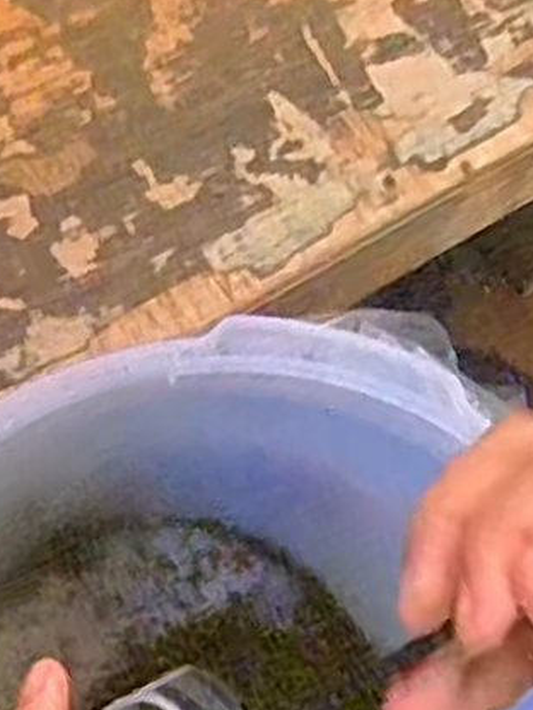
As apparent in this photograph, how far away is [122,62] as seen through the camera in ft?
1.343

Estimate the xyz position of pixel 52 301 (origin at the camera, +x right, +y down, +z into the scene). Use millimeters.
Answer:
(-72, -18, 367)

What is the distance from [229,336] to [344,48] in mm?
155

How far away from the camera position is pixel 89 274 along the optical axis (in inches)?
14.68

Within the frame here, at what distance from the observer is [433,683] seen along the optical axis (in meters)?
0.221

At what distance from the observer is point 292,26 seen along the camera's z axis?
1.391 ft

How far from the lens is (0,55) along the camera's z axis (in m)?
0.407

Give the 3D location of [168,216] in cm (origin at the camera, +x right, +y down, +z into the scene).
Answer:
(-3.5, -4.9, 38.4)

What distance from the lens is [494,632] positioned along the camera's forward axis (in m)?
0.194

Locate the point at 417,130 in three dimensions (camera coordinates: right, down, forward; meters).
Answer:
(0.055, -0.083, 0.409)

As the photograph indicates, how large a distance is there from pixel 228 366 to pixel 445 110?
15.2 cm

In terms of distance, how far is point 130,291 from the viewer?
1.220 feet

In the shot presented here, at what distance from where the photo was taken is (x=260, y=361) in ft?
1.060

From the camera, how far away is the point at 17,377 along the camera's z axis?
35.2 cm

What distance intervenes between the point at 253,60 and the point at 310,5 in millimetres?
36
